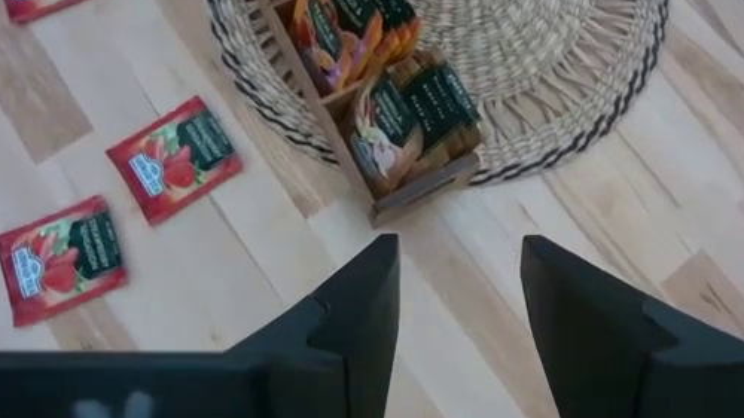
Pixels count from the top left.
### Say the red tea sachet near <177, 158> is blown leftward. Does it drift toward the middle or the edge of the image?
the edge

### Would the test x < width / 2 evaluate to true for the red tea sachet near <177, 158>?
yes

